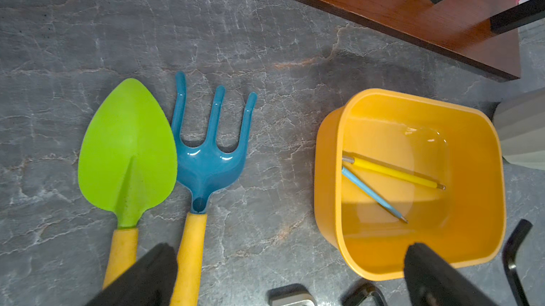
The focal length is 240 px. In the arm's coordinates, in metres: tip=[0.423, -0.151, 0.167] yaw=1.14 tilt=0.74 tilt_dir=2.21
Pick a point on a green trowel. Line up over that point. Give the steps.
Green trowel: pixel (126, 163)
Spot straight below the gripper: (223, 202)
Offset right in the image ≈ -0.081 m
Offset up in the image ≈ 0.034 m
Image right, in the arm's axes = (cos(yaw), sin(yaw)) = (cos(1.14), sin(1.14)) = (0.418, 0.909)
Image up, in the arm's axes = (-sin(yaw), cos(yaw)) = (-0.909, 0.418)
Move = offset right × image right + offset up × image up = -0.081 × (0.418, 0.909) + 0.034 × (-0.909, 0.418) = (-0.065, -0.059) m
Target = tip + move = (0.423, -0.151) + (-0.065, -0.059) = (0.358, -0.210) m
Distance to move = √((-0.065)² + (-0.059)²) = 0.088 m
Lined up to begin with (within 0.02 m)? 0.088 ≥ 0.02, so no
